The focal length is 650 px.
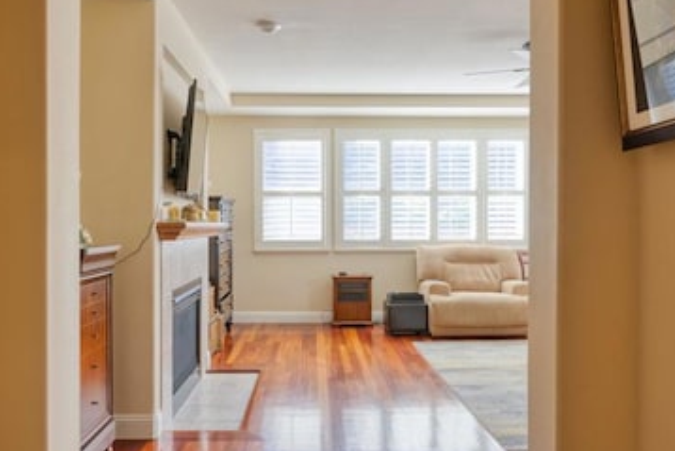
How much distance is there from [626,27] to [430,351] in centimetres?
484

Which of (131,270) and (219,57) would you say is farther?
(219,57)

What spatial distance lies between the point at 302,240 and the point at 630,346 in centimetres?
637

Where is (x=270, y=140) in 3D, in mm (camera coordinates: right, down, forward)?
(-861, -1085, 8313)

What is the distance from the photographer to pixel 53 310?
7.07ft

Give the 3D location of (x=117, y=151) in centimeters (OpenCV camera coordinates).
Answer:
(-128, -43, 378)

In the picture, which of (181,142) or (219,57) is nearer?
(181,142)

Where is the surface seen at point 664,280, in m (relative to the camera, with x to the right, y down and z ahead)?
(1.00, 0.17, 2.02)

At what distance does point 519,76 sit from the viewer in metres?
6.66

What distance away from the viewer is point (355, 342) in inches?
274

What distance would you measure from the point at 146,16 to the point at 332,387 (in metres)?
2.97

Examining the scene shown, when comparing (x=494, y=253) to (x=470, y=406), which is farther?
(x=494, y=253)

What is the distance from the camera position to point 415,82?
697 centimetres

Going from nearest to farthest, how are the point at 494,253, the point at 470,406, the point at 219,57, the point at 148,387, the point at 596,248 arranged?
1. the point at 596,248
2. the point at 148,387
3. the point at 470,406
4. the point at 219,57
5. the point at 494,253

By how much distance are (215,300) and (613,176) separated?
16.7ft

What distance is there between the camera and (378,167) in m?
8.41

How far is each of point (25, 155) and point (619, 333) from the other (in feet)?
6.65

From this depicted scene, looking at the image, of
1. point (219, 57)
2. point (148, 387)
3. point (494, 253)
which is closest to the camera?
point (148, 387)

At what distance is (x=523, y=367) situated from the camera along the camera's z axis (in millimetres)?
5793

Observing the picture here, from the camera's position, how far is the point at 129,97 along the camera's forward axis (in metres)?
3.78

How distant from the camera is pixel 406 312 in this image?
24.3 feet

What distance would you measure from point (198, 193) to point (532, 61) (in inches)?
151

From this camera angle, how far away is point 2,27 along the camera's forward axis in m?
2.08
